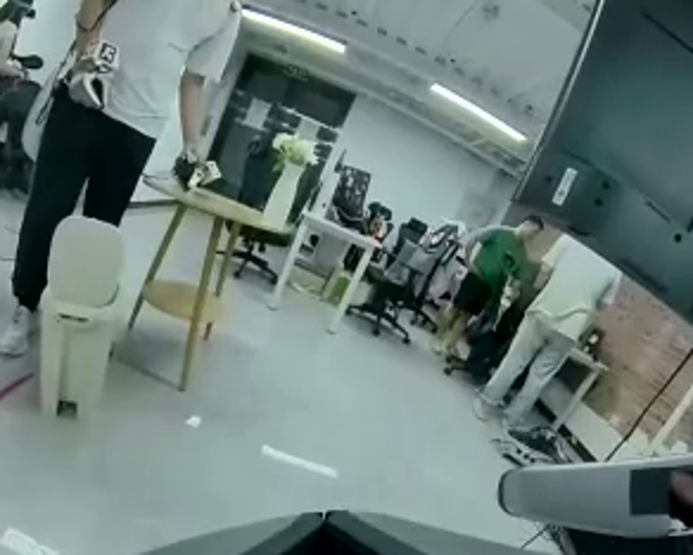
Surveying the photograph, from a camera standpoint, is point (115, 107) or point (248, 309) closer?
point (115, 107)

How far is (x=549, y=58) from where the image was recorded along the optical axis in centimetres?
300.3

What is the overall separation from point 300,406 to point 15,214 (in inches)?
99.81

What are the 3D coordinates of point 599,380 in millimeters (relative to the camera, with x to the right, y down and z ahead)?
(2342, 861, 2871)

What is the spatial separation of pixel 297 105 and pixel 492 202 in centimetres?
312.6

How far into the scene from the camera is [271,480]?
102.7 cm

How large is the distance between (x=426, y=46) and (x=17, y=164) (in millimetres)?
4157

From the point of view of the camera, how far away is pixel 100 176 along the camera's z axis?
1069 mm

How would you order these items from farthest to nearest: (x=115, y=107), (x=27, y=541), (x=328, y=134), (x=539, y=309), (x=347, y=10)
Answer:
1. (x=328, y=134)
2. (x=347, y=10)
3. (x=539, y=309)
4. (x=115, y=107)
5. (x=27, y=541)

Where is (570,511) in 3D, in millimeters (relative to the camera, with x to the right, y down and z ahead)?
(96, 92, 117)

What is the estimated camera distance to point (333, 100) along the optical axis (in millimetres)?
4961

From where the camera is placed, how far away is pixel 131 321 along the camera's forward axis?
149.2 cm

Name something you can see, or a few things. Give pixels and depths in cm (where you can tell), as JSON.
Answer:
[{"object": "big dark screen", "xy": [691, 198]}, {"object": "person", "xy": [134, 100], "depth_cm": 101.1}, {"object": "small table", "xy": [207, 254], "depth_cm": 125.7}, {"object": "white bin", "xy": [81, 314], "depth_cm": 76.6}]

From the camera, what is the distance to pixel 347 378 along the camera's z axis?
2049 mm

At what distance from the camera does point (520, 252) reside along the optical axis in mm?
3200

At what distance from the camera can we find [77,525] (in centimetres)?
57.1

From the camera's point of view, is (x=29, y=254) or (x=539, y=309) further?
(x=539, y=309)

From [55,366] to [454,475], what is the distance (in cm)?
170.1
